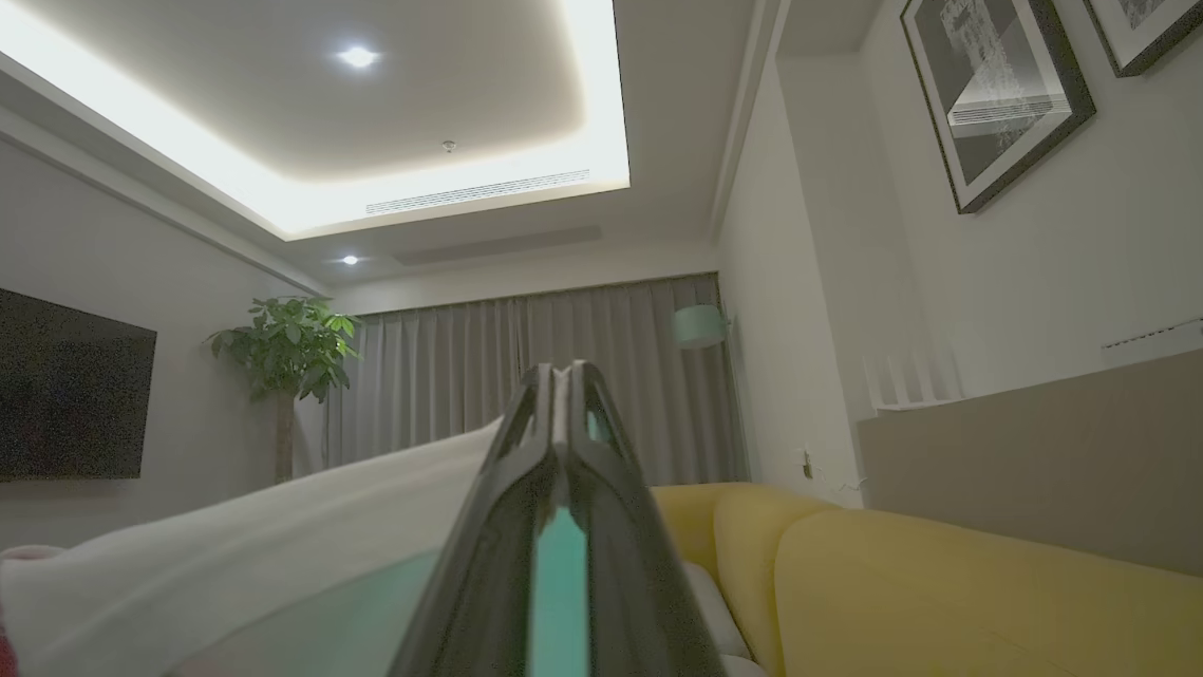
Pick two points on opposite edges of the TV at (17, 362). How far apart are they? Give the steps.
Physical size ~ 71.2 cm
Edge pixels: (16, 480), (18, 293)
Size in the image = sqrt((18 - 16)**2 + (480 - 293)**2) = 187 px
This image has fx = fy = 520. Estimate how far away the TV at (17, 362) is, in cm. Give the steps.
Depth = focal length * physical size / size in the image = 520 * 71.2 / 187 = 198.0 cm
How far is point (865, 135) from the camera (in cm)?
167.1
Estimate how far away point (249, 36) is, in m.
1.97
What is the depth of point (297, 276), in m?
3.73
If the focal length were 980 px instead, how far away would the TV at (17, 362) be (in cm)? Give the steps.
Depth = focal length * physical size / size in the image = 980 * 71.2 / 187 = 373.1 cm
